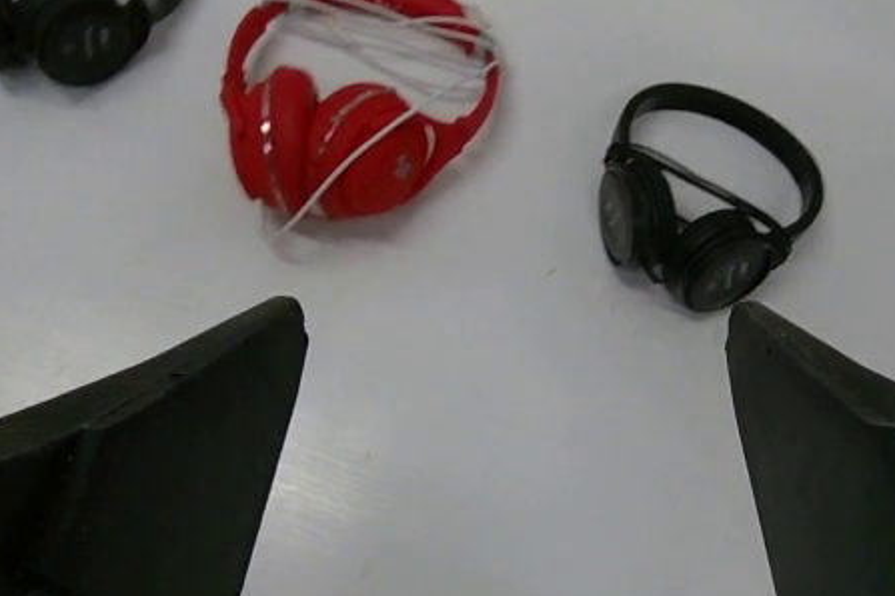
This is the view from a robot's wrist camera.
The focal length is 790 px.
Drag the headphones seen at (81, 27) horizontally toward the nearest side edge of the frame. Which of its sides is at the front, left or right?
left
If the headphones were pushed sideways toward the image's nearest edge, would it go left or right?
left
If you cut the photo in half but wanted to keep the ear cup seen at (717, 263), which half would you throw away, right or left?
left
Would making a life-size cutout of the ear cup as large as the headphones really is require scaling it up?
yes
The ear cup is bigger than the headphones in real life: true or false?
false
